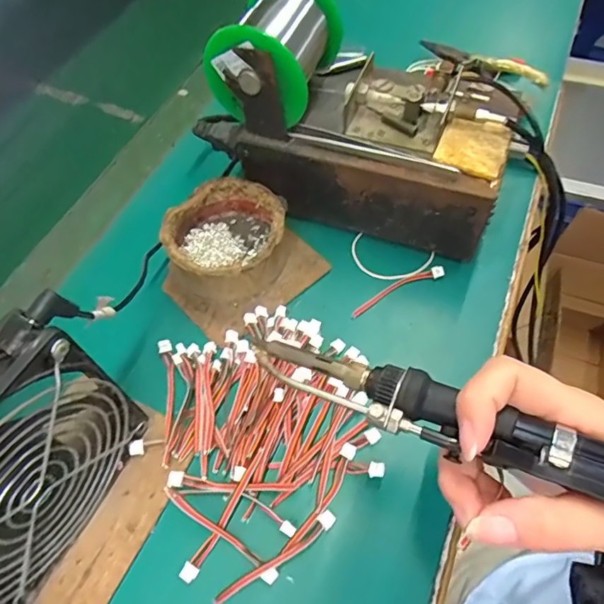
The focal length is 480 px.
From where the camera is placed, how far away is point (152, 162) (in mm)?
424

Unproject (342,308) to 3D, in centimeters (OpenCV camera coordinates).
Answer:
(2.9, 0.4, 33.6)

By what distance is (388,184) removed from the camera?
315mm

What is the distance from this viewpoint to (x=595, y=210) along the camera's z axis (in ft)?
2.802

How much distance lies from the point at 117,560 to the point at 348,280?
0.224 metres

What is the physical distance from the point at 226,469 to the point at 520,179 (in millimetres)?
316

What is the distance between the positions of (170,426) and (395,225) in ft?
0.669

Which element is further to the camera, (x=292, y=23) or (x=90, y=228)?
(x=90, y=228)

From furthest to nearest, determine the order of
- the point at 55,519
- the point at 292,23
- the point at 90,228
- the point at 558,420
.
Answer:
the point at 90,228, the point at 292,23, the point at 55,519, the point at 558,420

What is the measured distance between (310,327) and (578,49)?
1.396 meters

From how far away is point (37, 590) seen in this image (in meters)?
0.251

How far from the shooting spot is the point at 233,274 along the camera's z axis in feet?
1.025

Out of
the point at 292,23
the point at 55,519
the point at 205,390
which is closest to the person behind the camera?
the point at 55,519

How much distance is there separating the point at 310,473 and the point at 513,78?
0.400 metres

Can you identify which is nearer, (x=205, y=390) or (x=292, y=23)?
(x=205, y=390)

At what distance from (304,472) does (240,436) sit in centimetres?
4.4

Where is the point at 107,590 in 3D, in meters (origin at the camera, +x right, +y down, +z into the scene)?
(-0.102, 0.151, 0.251)

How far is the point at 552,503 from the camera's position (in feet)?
0.581

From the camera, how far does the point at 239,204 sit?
0.370 m

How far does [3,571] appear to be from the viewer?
21.6 centimetres

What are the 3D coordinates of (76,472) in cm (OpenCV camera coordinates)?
(-11.3, 8.5, 23.8)

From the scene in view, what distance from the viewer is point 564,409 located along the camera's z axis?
0.615ft
